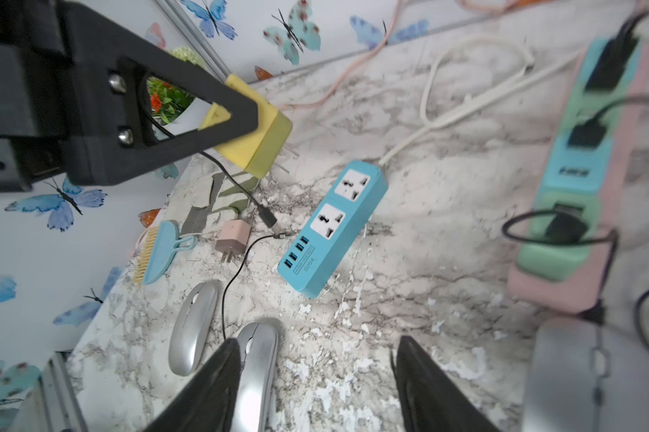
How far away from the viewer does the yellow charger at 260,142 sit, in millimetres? 146mm
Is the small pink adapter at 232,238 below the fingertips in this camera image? no
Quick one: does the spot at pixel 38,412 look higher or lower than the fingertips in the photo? lower
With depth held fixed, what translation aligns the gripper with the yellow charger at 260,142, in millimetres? left: 32mm, up: 59mm
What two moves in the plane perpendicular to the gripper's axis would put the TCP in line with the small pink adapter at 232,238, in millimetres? left: 119mm, down: 99mm
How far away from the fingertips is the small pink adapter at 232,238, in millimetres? 285mm
